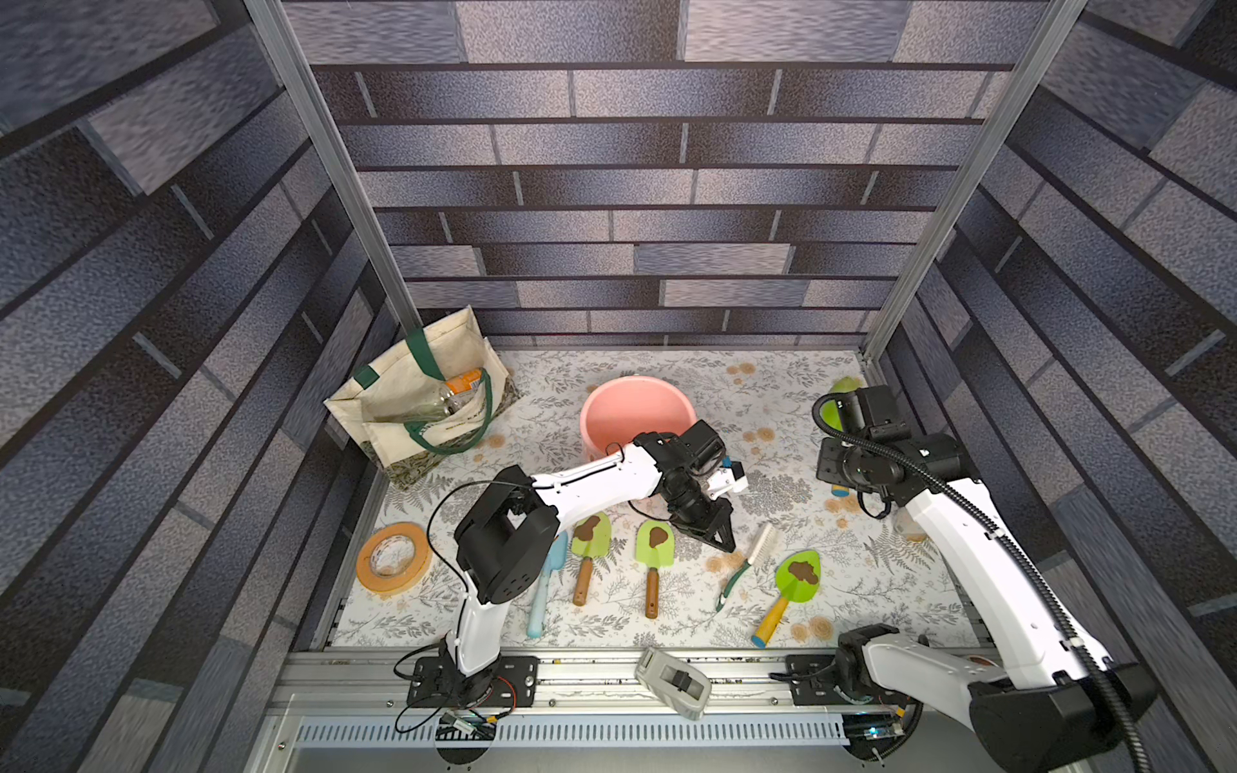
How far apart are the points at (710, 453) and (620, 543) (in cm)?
30.7
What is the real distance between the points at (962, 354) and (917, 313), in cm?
19.2
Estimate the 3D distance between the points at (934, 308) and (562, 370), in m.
0.869
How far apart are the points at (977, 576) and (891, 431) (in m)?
0.176
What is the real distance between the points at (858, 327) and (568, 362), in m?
0.769
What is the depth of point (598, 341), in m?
1.268
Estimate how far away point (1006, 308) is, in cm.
82.9
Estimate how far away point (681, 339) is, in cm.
125.8
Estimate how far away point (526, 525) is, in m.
0.486
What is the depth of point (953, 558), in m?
0.469
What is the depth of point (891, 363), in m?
1.209
